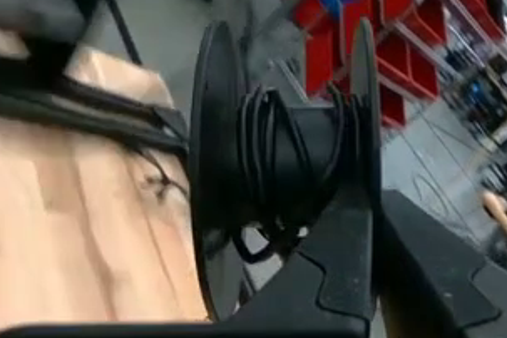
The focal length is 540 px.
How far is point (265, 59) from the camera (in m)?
3.782
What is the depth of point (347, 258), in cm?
7.3
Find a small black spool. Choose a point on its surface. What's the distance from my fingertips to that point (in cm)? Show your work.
Where the fingertips would meet: pixel (374, 209), depth ≈ 10.9 cm
Small black spool: pixel (280, 154), depth ≈ 11.9 cm
Ahead = object depth - fingertip depth = 11.9 - 10.9 = 1.0 cm
Right of the fingertips ≈ -2.0 cm
Down from the fingertips ≈ -1.0 cm
Distance = sqrt(ahead^2 + right^2 + down^2) = sqrt(1.0^2 + (-2.0)^2 + (-1.0)^2) = 2.4 cm
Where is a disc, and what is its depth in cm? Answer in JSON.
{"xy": [216, 77], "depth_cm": 11.9}
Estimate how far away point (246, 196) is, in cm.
11.9
